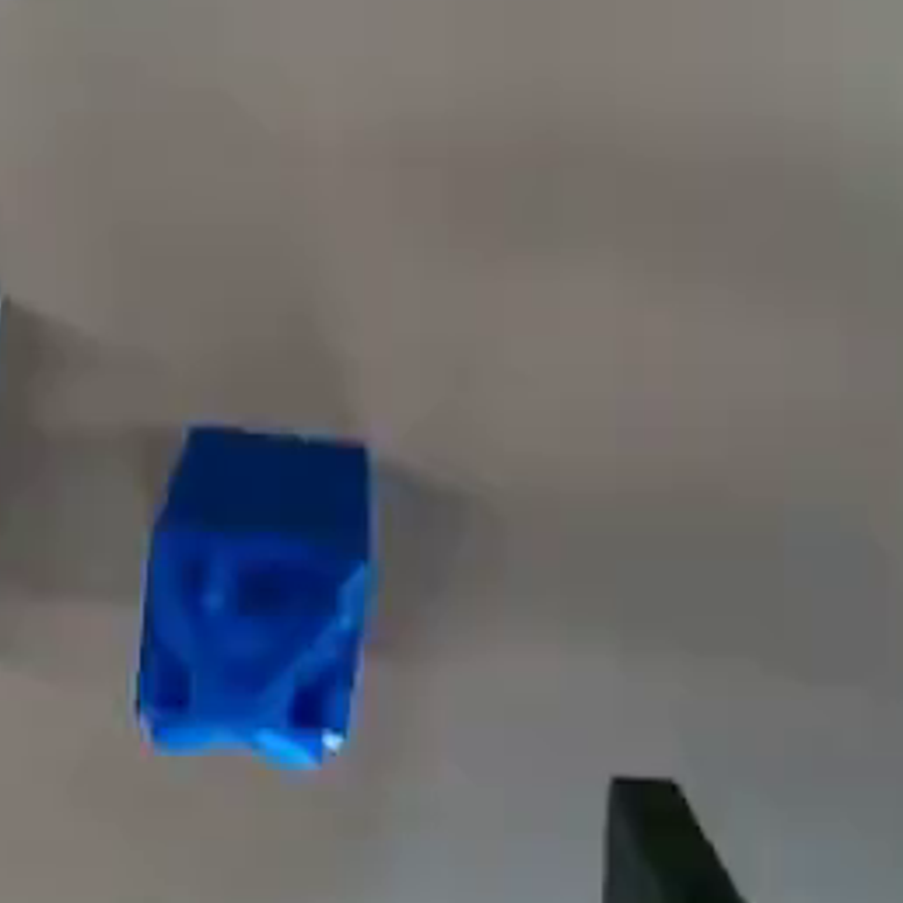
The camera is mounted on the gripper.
(1) Does the blue toy at pixel [260, 589] surpass 0.03 m in width?
Solution: yes
(2) depth of the blue toy at pixel [260, 589]
Reply in plain English.
Solution: The depth is 0.275 m.
